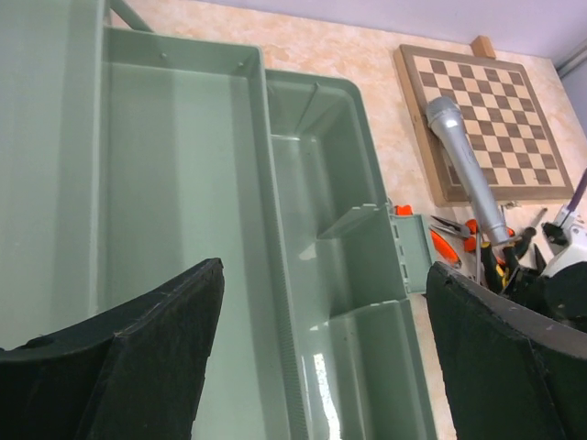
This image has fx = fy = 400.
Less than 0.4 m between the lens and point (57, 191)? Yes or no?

Yes

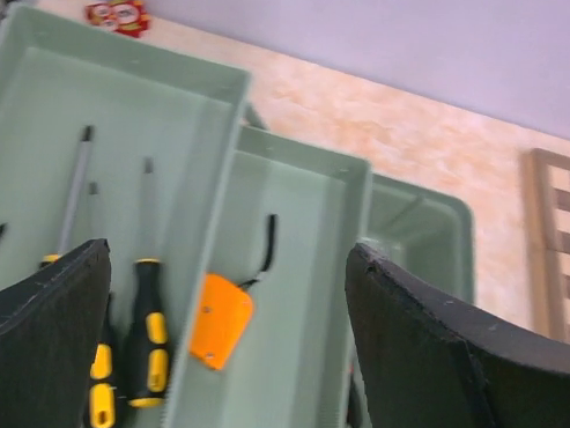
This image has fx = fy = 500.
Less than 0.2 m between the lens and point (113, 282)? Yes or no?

No

